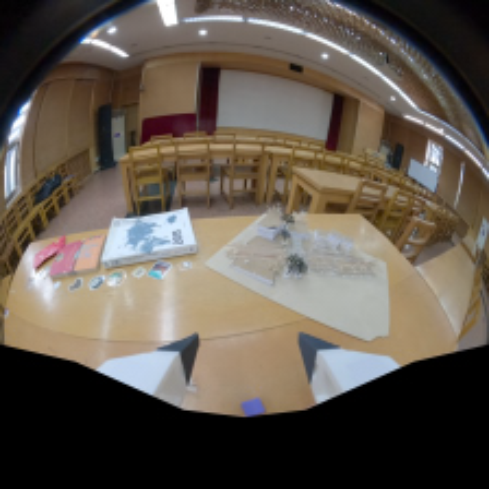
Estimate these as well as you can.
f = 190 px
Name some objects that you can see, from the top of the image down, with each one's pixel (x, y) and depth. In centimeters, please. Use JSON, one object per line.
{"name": "white projection screen", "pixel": [245, 99], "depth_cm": 498.4}
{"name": "black speaker", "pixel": [105, 147], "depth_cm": 385.7}
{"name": "wooden chair", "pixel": [245, 164], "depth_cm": 220.8}
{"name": "wooden chair", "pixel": [147, 169], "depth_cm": 186.7}
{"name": "wooden chair", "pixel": [184, 177], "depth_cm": 209.7}
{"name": "wooden table", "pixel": [324, 186], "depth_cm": 117.1}
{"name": "wooden chair", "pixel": [367, 199], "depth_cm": 124.7}
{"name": "wooden chair", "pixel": [391, 219], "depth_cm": 148.7}
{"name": "white box", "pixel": [169, 234], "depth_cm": 52.5}
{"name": "small sticker", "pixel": [158, 269], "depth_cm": 45.6}
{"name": "small sticker", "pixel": [138, 271], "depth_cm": 43.9}
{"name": "small sticker", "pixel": [114, 280], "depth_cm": 40.4}
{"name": "small sticker", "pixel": [97, 282], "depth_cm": 38.6}
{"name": "wooden table", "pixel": [249, 348], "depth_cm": 32.0}

